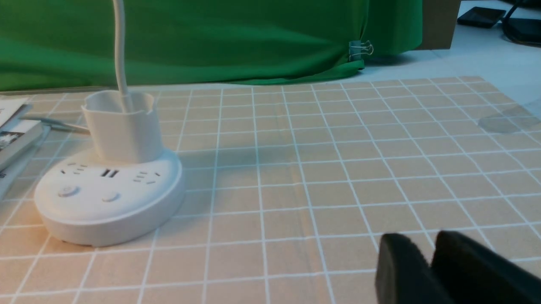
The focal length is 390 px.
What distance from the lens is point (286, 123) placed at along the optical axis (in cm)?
52.6

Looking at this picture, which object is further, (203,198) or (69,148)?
(69,148)

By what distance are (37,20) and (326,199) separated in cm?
52.4

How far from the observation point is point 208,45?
0.630 m

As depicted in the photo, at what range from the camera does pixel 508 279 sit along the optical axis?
0.294 ft

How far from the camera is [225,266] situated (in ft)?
1.042

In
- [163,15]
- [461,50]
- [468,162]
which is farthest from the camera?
[461,50]

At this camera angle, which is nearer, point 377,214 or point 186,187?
point 377,214

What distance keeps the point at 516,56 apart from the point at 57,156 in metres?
0.794

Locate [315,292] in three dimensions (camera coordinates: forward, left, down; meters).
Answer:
(0.295, -0.034, 0.108)

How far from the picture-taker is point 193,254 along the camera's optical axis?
12.94 inches

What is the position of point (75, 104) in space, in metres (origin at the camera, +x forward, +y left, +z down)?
(0.582, 0.291, -0.070)

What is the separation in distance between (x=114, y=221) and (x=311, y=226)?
0.564 feet

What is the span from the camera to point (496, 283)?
0.092 m

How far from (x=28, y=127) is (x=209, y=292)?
12.17 inches

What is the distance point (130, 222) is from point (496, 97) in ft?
1.790

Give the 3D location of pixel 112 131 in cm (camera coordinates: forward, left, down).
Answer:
(37.4, 15.1, -1.9)

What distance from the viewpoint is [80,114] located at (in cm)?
55.4

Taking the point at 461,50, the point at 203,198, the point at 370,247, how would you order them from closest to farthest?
the point at 370,247 → the point at 203,198 → the point at 461,50

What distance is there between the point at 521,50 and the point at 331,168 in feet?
1.935

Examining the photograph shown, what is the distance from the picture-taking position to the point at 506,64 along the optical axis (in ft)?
2.314

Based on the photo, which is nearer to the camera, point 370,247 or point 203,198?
point 370,247

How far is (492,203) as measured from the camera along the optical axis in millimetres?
382
